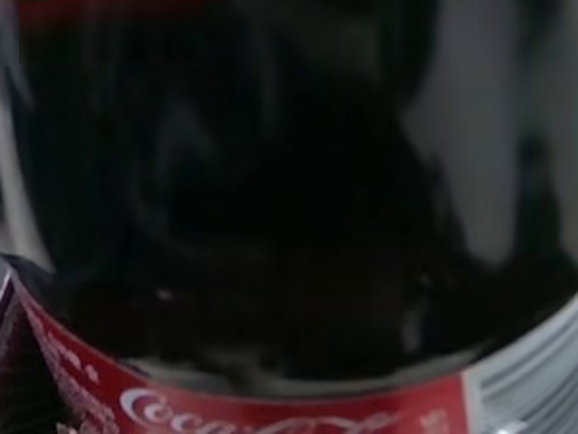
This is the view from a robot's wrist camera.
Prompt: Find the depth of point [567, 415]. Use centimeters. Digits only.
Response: 6.5

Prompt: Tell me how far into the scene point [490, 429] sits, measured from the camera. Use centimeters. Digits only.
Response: 6.0

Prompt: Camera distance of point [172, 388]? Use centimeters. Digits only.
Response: 5.6

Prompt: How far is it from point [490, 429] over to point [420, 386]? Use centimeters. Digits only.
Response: 0.8

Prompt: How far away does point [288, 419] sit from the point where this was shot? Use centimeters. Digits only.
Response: 5.6

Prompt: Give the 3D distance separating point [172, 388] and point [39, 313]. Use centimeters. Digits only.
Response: 1.3

